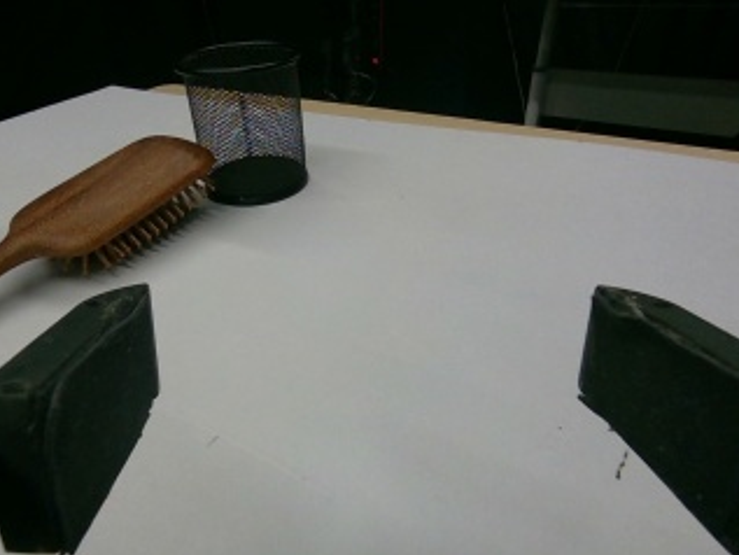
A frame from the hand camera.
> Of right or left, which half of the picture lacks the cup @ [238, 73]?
right
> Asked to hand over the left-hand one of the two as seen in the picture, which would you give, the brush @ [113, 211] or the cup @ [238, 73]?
the brush
